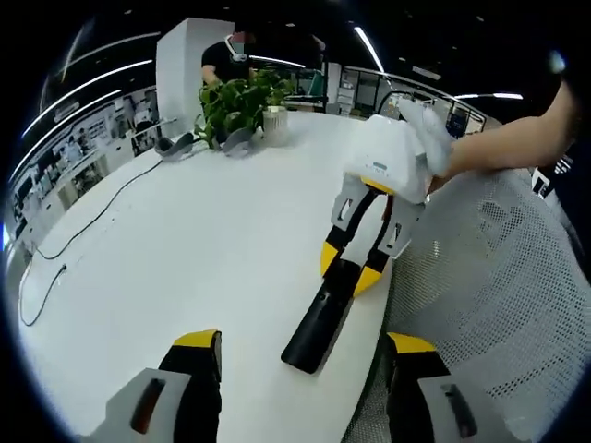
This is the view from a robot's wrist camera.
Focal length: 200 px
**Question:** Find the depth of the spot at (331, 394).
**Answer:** About 145 mm.

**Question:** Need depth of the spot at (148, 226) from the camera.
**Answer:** About 296 mm.

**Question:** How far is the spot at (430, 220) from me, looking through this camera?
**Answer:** About 250 mm.

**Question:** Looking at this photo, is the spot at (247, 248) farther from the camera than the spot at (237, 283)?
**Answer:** Yep.

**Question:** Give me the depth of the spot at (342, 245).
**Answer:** About 220 mm.

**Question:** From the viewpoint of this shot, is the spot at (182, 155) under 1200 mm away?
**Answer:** Yep.

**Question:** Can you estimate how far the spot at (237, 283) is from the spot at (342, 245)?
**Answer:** About 137 mm.

